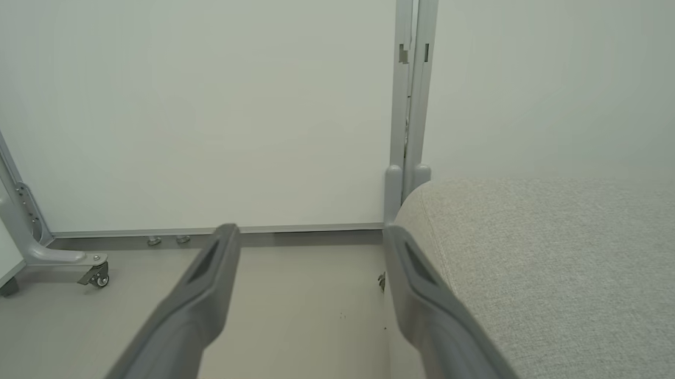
Tell me whether the surface at x=74, y=229 is closer to the camera than the surface at x=315, y=39.
A) Yes B) No
B
quick check: the surface at x=642, y=241 or the surface at x=130, y=295 closer to cam?
A) the surface at x=130, y=295 B) the surface at x=642, y=241
B
depth of the surface at x=26, y=29
A) 127.8 centimetres B) 21.1 centimetres C) 70.2 centimetres D) 38.5 centimetres
C
Depth-wise, how much farther is the surface at x=300, y=231 than the surface at x=268, y=131?
A) 12.3 centimetres B) 21.4 centimetres
B
